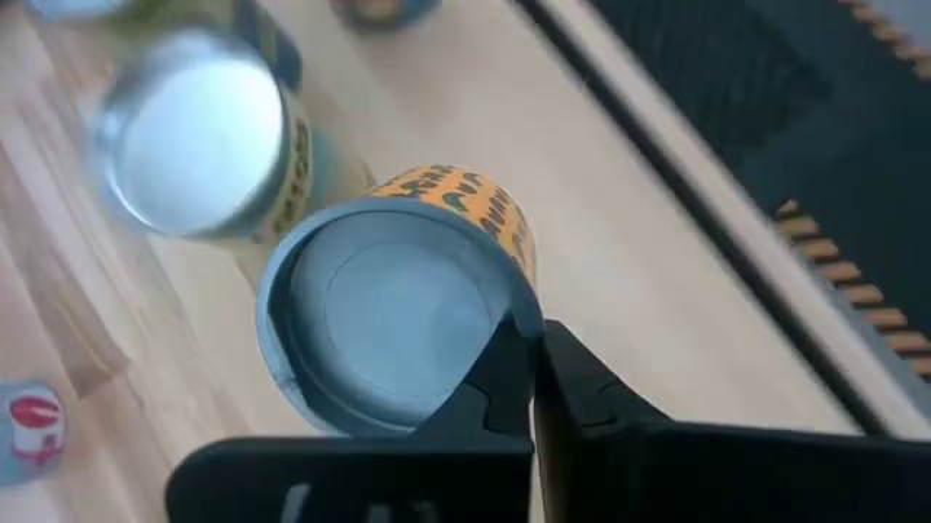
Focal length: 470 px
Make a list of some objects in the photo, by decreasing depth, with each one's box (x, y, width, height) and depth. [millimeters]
metal can: [0, 382, 65, 103], 274 mm
metal can: [89, 28, 283, 218], 145 mm
metal can: [256, 166, 288, 271], 112 mm

